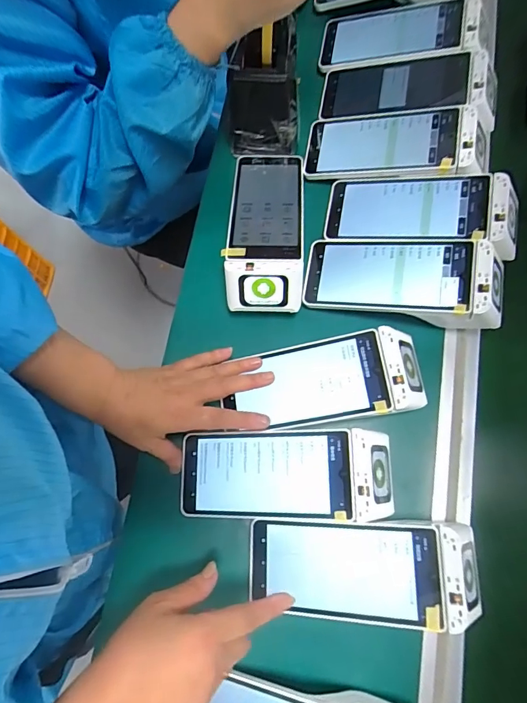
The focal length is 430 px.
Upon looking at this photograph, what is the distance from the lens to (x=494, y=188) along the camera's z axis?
412mm

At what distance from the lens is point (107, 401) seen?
0.37 metres

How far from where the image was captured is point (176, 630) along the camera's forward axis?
0.31 metres

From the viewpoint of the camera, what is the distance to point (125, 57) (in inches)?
14.53

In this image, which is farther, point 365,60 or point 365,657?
point 365,60

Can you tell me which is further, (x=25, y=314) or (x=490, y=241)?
(x=490, y=241)

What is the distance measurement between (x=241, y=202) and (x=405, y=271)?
0.618ft

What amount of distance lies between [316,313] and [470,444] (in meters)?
0.20

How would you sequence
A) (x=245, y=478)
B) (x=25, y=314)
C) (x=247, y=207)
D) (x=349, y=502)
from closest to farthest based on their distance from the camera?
(x=25, y=314) < (x=349, y=502) < (x=245, y=478) < (x=247, y=207)

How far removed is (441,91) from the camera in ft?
1.50

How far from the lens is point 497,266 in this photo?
0.42 metres

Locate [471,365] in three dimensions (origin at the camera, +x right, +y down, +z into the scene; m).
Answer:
(0.217, 0.015, 0.449)

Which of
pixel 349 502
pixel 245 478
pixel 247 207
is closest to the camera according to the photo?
pixel 349 502

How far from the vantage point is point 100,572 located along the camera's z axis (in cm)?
42.8

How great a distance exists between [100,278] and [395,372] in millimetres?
1131

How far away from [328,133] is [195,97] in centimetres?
17.5

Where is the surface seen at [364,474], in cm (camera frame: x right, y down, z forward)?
(8.7, 10.7, 37.3)

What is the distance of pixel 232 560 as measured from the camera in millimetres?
419

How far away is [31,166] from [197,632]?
16.66 inches

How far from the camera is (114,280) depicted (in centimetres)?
130.0

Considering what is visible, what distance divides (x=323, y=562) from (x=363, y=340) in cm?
20.6

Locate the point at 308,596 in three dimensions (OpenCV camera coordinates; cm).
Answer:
(4.1, 21.9, 38.5)

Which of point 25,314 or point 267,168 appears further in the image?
point 267,168
